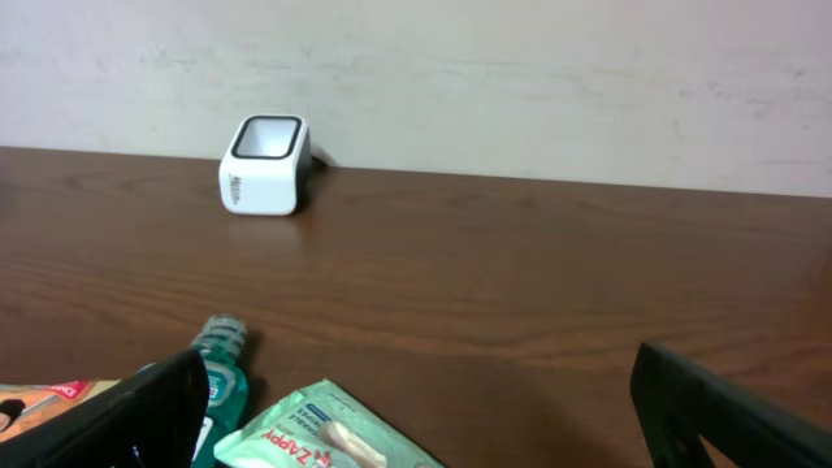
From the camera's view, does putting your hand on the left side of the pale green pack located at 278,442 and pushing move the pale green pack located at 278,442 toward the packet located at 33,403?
No.
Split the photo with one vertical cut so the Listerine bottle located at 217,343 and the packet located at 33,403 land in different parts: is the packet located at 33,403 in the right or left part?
Left.
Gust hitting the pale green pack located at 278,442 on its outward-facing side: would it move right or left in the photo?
Right.
